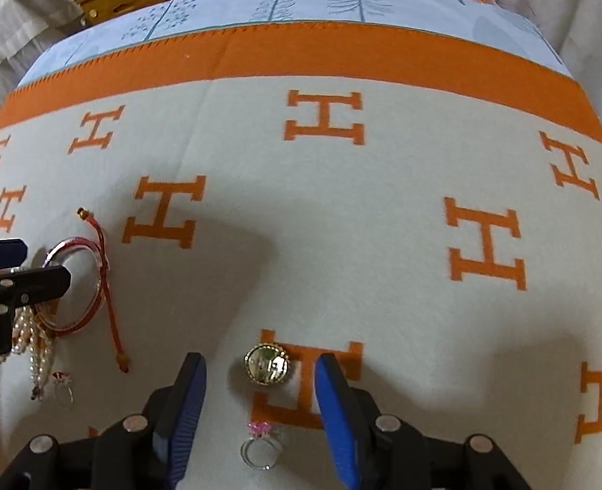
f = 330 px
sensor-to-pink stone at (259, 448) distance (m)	0.120
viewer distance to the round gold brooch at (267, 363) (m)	0.134
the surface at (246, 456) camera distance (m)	0.118
